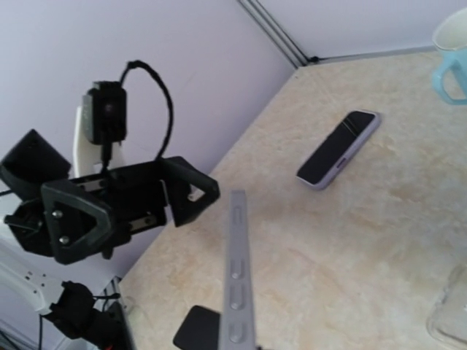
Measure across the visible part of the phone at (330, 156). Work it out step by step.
True span ≈ 15.3 cm
Endpoints: (307, 183), (372, 111)
Span in the image = √((372 - 307)² + (183 - 111)²) = 97 px
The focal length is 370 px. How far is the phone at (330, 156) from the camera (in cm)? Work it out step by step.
Distance = focal length × true span / span in the image = 370 × 15.3 / 97 = 58.4 cm
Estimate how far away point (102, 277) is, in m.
0.877
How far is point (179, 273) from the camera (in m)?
0.678
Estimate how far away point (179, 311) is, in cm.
59.5
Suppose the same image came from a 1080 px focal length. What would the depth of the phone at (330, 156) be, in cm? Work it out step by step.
Distance = focal length × true span / span in the image = 1080 × 15.3 / 97 = 170.4 cm
